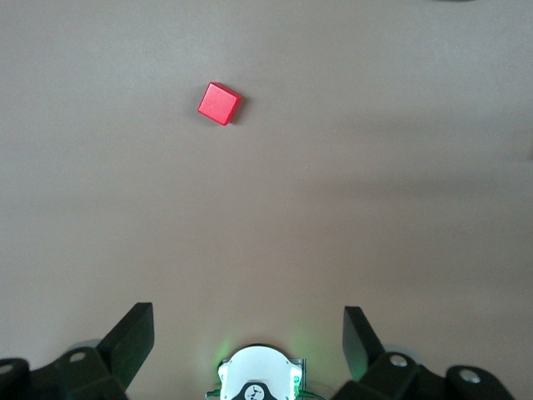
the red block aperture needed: 2.1 in
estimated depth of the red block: 19.4 in
